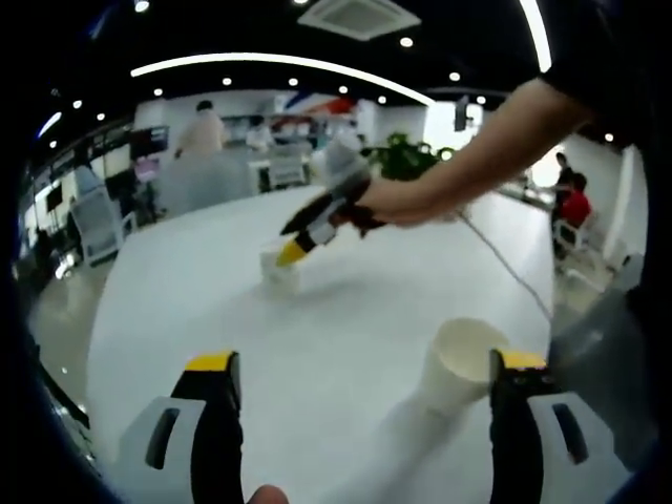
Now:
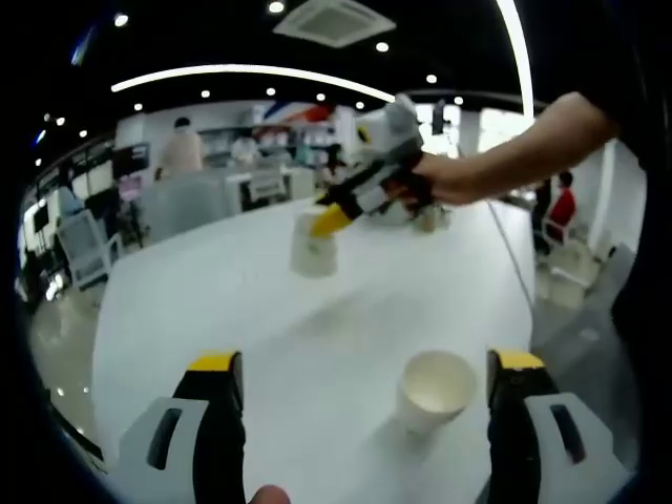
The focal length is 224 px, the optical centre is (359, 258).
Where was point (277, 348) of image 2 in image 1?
[292, 318]
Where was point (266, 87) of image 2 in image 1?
[288, 77]
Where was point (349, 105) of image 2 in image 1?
[371, 99]
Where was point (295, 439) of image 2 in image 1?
[304, 416]
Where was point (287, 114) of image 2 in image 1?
[309, 105]
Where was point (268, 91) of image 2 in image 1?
[290, 82]
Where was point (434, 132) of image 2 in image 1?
[456, 129]
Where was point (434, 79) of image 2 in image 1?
[457, 77]
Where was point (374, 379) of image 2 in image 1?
[395, 356]
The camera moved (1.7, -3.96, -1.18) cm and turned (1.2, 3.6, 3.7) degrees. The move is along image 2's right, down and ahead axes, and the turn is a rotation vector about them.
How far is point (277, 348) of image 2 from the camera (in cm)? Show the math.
In image 1: (292, 318)
Lens distortion: too large to triangulate
Depth ≈ 32.3 cm
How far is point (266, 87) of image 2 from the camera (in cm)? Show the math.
In image 1: (288, 77)
Lens distortion: too large to triangulate
Depth ≈ 377.5 cm
